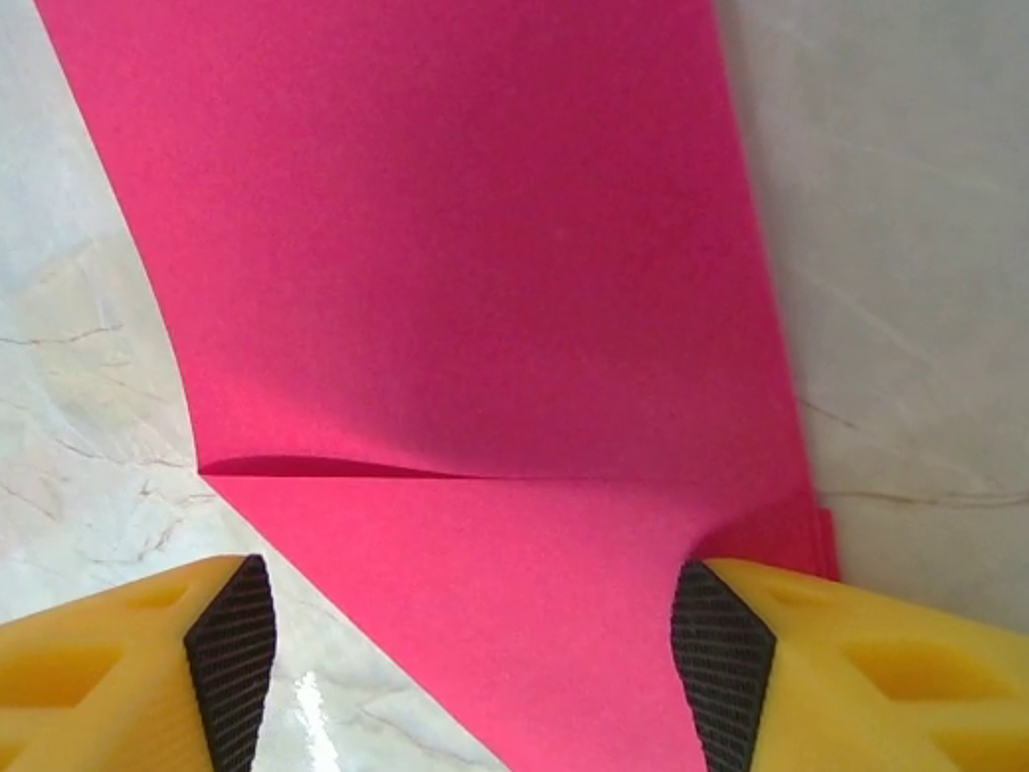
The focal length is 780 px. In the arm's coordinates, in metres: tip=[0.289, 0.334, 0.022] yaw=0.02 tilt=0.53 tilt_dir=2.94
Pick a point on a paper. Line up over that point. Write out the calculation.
Paper: at (398, 78)
Where the gripper would land: (520, 541)
Gap right in the picture ≈ -0.015 m
Gap up in the picture ≈ 0.058 m
Picture right, in the arm's axes = (cos(yaw), sin(yaw)) = (cos(0.02), sin(0.02)) = (1.000, 0.020)
Picture up, in the arm's axes = (-sin(yaw), cos(yaw)) = (-0.020, 1.000)
Move = gap right × picture right + gap up × picture up = -0.015 × (1.000, 0.020) + 0.058 × (-0.020, 1.000) = (-0.016, 0.058) m
New position = tip + move = (0.289, 0.334) + (-0.016, 0.058) = (0.273, 0.392) m
Distance to move = √((-0.016)² + 0.058²) = 0.060 m
Lined up to begin with (within 0.02 m)? 0.060 ≥ 0.02, so no
